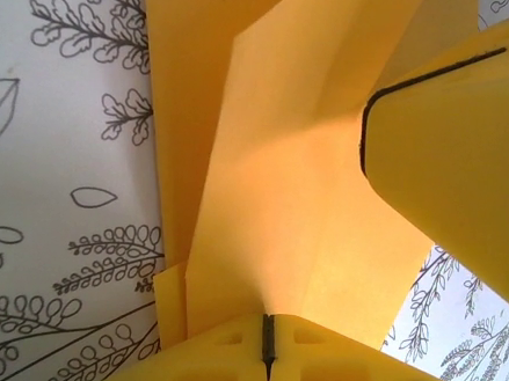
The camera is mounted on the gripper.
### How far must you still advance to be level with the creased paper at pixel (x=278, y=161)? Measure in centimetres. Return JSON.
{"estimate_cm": 1.3}

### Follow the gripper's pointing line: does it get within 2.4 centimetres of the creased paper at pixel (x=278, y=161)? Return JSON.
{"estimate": false}

